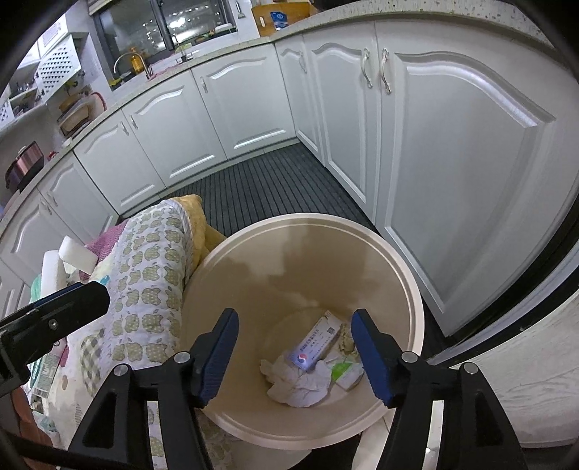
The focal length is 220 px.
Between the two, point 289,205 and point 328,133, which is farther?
point 289,205

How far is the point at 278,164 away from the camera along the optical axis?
121.6cm

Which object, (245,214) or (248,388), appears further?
(245,214)

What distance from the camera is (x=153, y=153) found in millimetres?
1068

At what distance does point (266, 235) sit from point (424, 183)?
0.358 meters

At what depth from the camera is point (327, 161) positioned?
946mm

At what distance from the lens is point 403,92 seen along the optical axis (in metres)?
0.309

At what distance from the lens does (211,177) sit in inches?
51.05

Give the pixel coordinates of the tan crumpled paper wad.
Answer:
(346, 338)

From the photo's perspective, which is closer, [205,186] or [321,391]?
[321,391]

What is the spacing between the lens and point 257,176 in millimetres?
1180

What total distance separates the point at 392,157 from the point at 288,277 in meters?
0.395

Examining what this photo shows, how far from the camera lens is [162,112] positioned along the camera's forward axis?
90.1 cm

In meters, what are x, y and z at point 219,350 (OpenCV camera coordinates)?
(-0.030, 0.040, 0.085)

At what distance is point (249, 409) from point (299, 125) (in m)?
1.333

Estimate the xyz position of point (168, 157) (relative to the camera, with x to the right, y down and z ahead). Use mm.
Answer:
(-762, -618, 1128)

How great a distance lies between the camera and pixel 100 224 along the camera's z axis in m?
1.034

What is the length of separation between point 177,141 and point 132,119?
1.111ft
